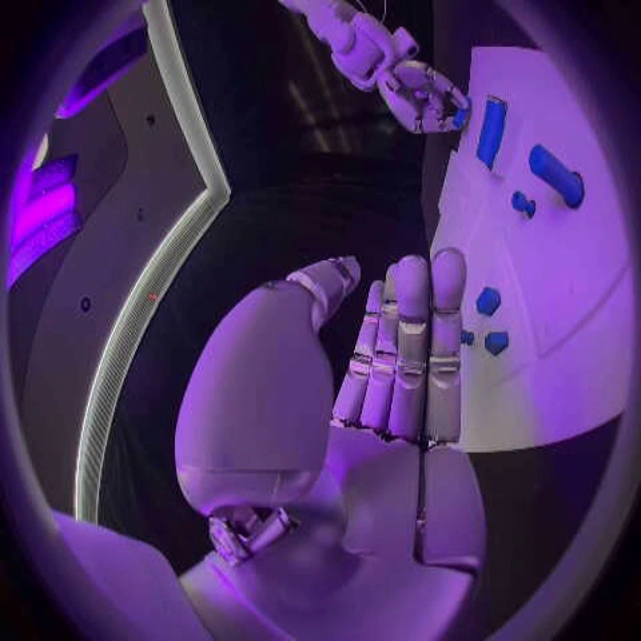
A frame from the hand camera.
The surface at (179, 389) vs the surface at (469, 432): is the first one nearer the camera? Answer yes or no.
No.
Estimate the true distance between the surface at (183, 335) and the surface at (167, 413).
14.2 inches.
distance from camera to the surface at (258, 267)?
35.9 inches.
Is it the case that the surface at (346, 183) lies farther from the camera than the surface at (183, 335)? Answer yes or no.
Yes.
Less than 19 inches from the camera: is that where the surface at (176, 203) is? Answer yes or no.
No.
